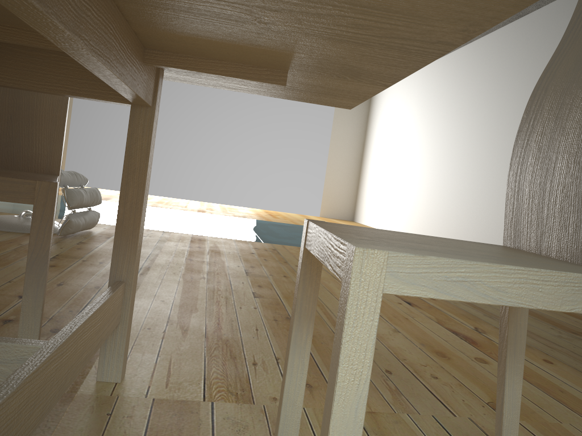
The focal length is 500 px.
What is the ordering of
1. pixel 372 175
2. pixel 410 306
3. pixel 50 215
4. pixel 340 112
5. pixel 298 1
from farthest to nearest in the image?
1. pixel 340 112
2. pixel 372 175
3. pixel 410 306
4. pixel 50 215
5. pixel 298 1

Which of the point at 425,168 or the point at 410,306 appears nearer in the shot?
the point at 410,306

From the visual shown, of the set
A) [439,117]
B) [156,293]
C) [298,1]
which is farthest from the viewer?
[439,117]

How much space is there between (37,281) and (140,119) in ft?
1.32

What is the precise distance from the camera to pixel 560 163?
83 centimetres

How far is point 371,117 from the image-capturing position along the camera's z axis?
925cm

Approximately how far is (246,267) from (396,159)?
529 centimetres

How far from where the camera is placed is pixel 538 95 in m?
0.96

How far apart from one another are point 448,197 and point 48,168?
17.1 ft

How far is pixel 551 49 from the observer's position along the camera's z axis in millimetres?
4447

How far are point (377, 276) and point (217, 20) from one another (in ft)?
1.41

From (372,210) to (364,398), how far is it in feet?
26.4

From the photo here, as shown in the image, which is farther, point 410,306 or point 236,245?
point 236,245

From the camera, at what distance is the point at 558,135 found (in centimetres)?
85

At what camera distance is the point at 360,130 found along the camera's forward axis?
9461 mm

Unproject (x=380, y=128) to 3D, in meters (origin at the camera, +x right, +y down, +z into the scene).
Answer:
(1.54, -1.29, 8.68)

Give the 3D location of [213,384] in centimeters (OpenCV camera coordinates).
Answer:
(-19, 44, 121)

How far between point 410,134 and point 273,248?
4.18 meters

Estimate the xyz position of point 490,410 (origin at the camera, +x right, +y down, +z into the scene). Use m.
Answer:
(0.51, 0.53, 1.28)

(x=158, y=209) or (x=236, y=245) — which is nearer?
(x=236, y=245)

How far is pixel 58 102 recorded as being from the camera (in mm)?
1369

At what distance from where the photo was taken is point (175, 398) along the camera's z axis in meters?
1.10

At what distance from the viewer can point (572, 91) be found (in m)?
0.85
